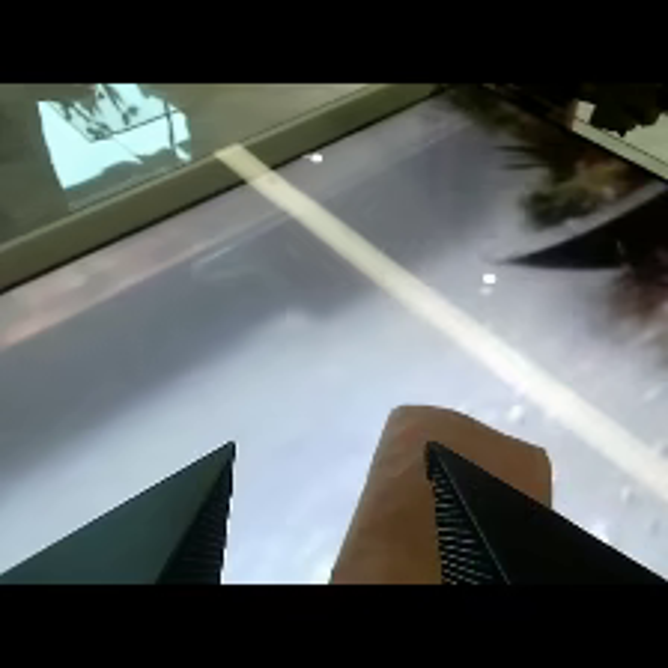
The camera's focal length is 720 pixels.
I'd like the distance from the camera to the spot at pixel (305,231).
Options: 130.6 cm | 87.5 cm | 194.8 cm
87.5 cm

What's the depth of the spot at pixel (588,114) in this frame?
Options: 47.0 cm | 10.1 cm | 21.7 cm | 101.6 cm
101.6 cm

How far is the spot at pixel (344,404) from me, looking through this camera?
Options: 139.1 cm | 69.9 cm
69.9 cm

I'm trying to figure out if the spot at pixel (487,249) or the spot at pixel (627,410) is closer to the camera. Which?
Options: the spot at pixel (487,249) | the spot at pixel (627,410)
the spot at pixel (627,410)

The spot at pixel (374,410) is how far from the camera?
Options: 69.4 cm | 22.3 cm | 39.4 cm
69.4 cm

Not the pixel distance, the real one: how far is the spot at pixel (374,410) from the spot at pixel (344,404)?
Options: 3.0 cm | 1.4 cm
3.0 cm

Straight-line distance, the spot at pixel (305,231) to the spot at pixel (627,410)?
Options: 89.1 cm | 409.3 cm | 41.5 cm | 190.9 cm
41.5 cm

